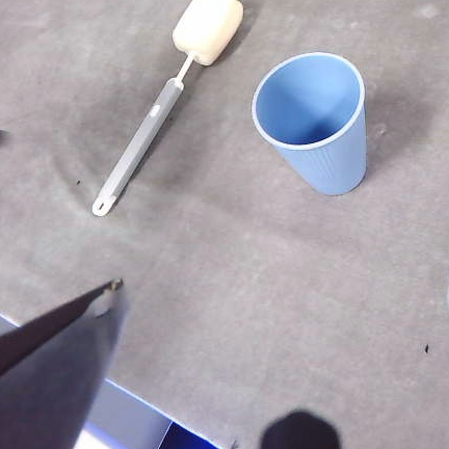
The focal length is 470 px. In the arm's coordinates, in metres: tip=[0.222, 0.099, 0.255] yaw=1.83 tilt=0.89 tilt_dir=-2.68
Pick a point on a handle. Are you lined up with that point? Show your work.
Handle: pixel (173, 88)
Where the gripper would land if lowered straight down: (372, 394)
Error right in the picture ≈ -0.188 m
Error up in the picture ≈ 0.309 m
Picture right, in the arm's axes = (cos(yaw), sin(yaw)) = (cos(1.83), sin(1.83)) = (-0.256, 0.967)
Picture up, in the arm's axes = (-sin(yaw), cos(yaw)) = (-0.967, -0.256)
Move = error right × picture right + error up × picture up = -0.188 × (-0.256, 0.967) + 0.309 × (-0.967, -0.256) = (-0.251, -0.261) m
Goal = tip + move = (0.222, 0.099) + (-0.251, -0.261) = (-0.029, -0.162) m
Length of the move = √((-0.251)² + (-0.261)²) = 0.362 m
Lined up (within 0.02 m)? 0.362 ≥ 0.02, so no
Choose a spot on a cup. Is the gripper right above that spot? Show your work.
Cup: pixel (309, 113)
Where the gripper would land if lowered straight down: (372, 394)
Error right in the picture ≈ -0.031 m
Error up in the picture ≈ 0.216 m
Picture right, in the arm's axes = (cos(yaw), sin(yaw)) = (cos(1.83), sin(1.83)) = (-0.256, 0.967)
Picture up, in the arm's axes = (-sin(yaw), cos(yaw)) = (-0.967, -0.256)
Move = error right × picture right + error up × picture up = -0.031 × (-0.256, 0.967) + 0.216 × (-0.967, -0.256) = (-0.201, -0.085) m
Goal = tip + move = (0.222, 0.099) + (-0.201, -0.085) = (0.021, 0.014) m
Length of the move = √((-0.201)² + (-0.085)²) = 0.218 m
Lined up (within 0.02 m)? 0.218 ≥ 0.02, so no
